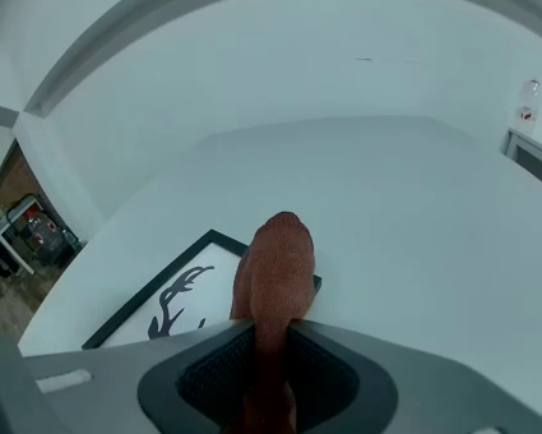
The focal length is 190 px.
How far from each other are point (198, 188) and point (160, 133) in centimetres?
82.3

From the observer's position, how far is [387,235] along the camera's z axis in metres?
0.201

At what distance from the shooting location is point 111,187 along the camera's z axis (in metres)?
1.230

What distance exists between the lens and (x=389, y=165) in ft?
1.089

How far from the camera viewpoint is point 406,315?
0.422 ft

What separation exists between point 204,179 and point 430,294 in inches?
16.66

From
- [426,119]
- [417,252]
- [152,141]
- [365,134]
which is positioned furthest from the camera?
[152,141]

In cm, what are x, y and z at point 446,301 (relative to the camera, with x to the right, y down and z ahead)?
(15.9, 7.5, 12.6)

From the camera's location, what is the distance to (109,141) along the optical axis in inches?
39.03

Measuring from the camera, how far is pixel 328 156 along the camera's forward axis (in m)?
0.398

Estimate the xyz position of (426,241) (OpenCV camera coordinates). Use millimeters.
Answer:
(178, 27, 182)

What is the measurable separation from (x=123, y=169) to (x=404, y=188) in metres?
1.508

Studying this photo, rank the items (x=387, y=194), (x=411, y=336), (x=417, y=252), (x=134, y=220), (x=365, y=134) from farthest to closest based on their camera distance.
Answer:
(x=365, y=134)
(x=134, y=220)
(x=387, y=194)
(x=417, y=252)
(x=411, y=336)

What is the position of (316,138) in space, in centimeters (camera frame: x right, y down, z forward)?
(12.6, -21.9, 50.7)

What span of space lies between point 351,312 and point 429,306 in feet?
0.237

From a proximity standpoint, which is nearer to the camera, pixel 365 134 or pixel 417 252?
pixel 417 252

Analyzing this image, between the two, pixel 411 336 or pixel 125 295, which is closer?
pixel 411 336

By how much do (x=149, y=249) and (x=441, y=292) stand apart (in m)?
0.355

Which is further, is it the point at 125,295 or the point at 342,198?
the point at 342,198

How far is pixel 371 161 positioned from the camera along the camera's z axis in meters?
0.354

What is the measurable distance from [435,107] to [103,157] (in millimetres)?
1921

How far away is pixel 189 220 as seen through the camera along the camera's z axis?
0.291 meters

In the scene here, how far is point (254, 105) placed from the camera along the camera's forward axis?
0.794 m
